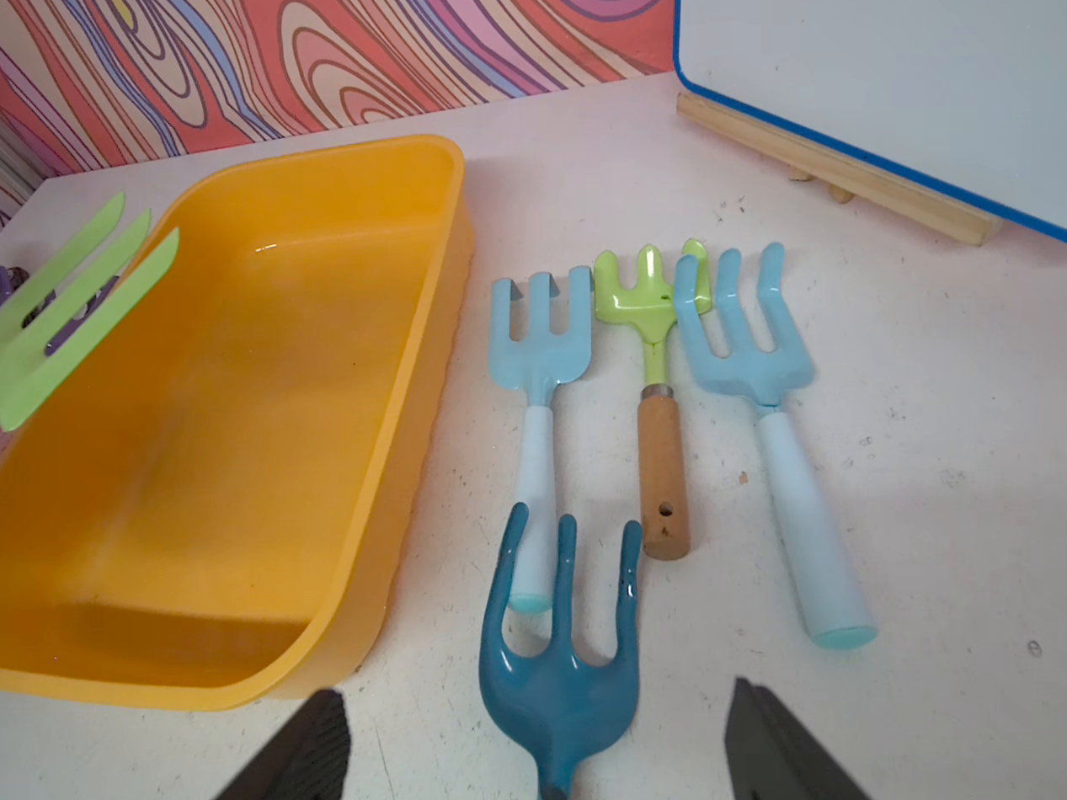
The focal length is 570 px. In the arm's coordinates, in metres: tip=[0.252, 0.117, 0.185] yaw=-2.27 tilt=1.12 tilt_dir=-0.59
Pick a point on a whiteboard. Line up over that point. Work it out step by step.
Whiteboard: pixel (1041, 50)
Where the gripper would land: (638, 797)
Offset right in the image ≈ 0.207 m
Offset up in the image ≈ 0.246 m
Image right, in the arm's axes = (cos(yaw), sin(yaw)) = (cos(-2.27), sin(-2.27)) = (-0.644, -0.765)
Image up, in the arm's axes = (-sin(yaw), cos(yaw)) = (0.765, -0.644)
Move = offset right * image right + offset up * image up = 0.207 * (-0.644, -0.765) + 0.246 * (0.765, -0.644) = (0.055, -0.317) m
Target = tip + move = (0.252, 0.117) + (0.055, -0.317) = (0.307, -0.200) m
Length of the move = sqrt(0.055^2 + (-0.317)^2) = 0.322 m
Lined up to begin with (within 0.02 m)? 0.322 >= 0.02, so no
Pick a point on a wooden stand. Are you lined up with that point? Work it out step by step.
Wooden stand: pixel (850, 177)
Where the gripper would land: (638, 797)
Offset right in the image ≈ 0.156 m
Offset up in the image ≈ 0.287 m
Image right, in the arm's axes = (cos(yaw), sin(yaw)) = (cos(-2.27), sin(-2.27)) = (-0.644, -0.765)
Image up, in the arm's axes = (-sin(yaw), cos(yaw)) = (0.765, -0.644)
Move = offset right * image right + offset up * image up = 0.156 * (-0.644, -0.765) + 0.287 * (0.765, -0.644) = (0.119, -0.304) m
Target = tip + move = (0.252, 0.117) + (0.119, -0.304) = (0.371, -0.187) m
Length of the move = sqrt(0.119^2 + (-0.304)^2) = 0.326 m
Lined up (within 0.02 m)? 0.326 >= 0.02, so no
